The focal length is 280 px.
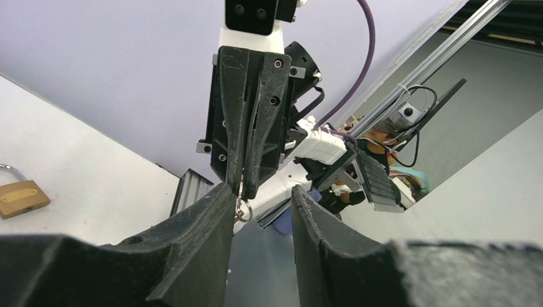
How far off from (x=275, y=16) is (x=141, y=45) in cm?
55.7

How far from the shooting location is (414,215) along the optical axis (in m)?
2.46

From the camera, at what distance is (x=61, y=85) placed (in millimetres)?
679

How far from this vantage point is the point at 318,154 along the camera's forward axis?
512mm

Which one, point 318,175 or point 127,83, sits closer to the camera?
point 318,175

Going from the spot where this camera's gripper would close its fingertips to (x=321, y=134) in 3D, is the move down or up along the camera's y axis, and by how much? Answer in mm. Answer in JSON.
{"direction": "up", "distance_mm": 56}

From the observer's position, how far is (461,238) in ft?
6.79

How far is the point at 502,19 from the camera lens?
2.72 meters

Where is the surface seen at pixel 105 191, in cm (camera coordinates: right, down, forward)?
(-34.6, 7.3, 58.0)

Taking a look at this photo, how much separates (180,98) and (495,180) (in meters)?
2.48

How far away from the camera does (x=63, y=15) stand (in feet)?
2.01

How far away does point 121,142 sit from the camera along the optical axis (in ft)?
2.53

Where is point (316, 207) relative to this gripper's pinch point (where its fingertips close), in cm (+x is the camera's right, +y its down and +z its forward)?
(2.3, 0.2, -4.4)

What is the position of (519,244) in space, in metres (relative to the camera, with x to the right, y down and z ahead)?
(1.626, 0.568, 1.784)

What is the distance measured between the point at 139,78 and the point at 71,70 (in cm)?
15.6

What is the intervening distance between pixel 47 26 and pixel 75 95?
0.16 metres

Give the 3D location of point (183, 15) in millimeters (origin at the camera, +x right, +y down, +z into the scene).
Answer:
(-202, -330, 643)

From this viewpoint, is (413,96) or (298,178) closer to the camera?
(298,178)

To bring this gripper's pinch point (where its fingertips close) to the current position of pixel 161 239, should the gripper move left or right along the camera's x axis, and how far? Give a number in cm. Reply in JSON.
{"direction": "left", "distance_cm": 2.4}

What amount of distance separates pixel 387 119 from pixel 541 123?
89.97 inches

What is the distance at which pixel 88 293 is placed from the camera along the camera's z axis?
3.9 centimetres

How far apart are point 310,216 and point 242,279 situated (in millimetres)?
651

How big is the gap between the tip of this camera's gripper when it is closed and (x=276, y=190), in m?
0.41

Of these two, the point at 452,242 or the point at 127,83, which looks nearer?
the point at 127,83

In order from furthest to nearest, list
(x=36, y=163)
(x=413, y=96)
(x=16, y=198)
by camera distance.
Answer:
(x=413, y=96) → (x=36, y=163) → (x=16, y=198)

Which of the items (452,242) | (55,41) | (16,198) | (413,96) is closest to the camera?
(16,198)

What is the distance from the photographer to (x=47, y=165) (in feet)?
1.73
